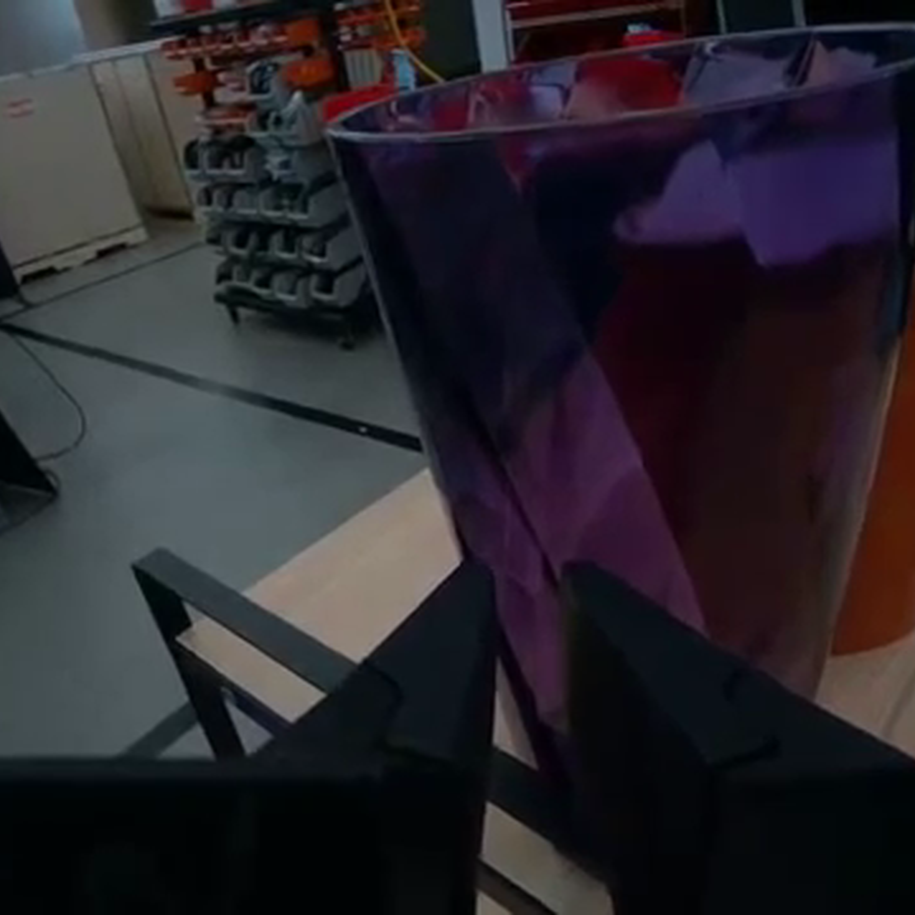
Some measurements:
wrist view, fingers at the purple tumbler at <664, 359>, up or down? -> Shift up, then it points at the purple tumbler at <664, 359>.
left shift needed to align gripper with the purple tumbler at <664, 359>? Yes or no? -> No
How far ahead, along the approach direction, is the purple tumbler at <664, 359> from the gripper fingers? (Unit: cm) -> Looks like 0.8 cm.
